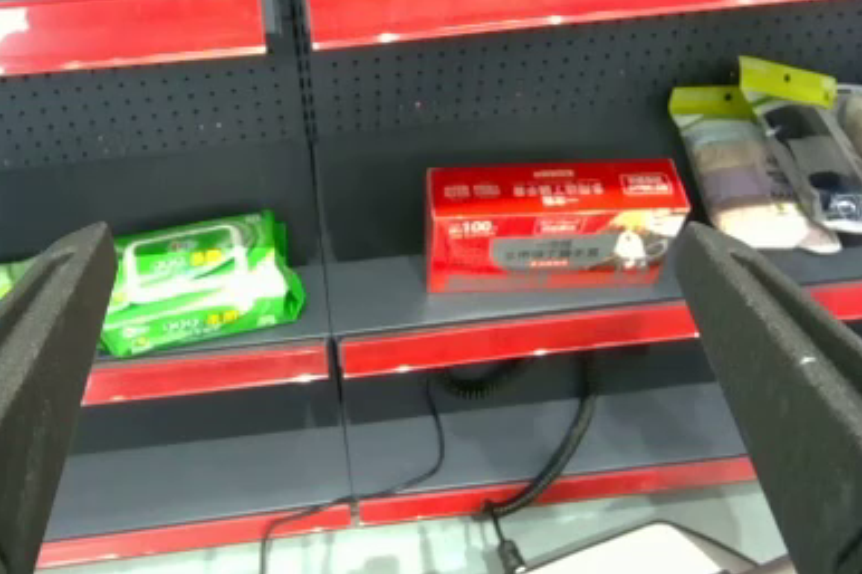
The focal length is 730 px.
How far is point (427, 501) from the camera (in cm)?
89.1
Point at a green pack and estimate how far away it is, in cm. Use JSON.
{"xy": [199, 278], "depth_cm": 60.7}
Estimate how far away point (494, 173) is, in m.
0.61
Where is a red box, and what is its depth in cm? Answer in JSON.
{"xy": [557, 219], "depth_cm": 59.3}
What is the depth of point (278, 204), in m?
0.73
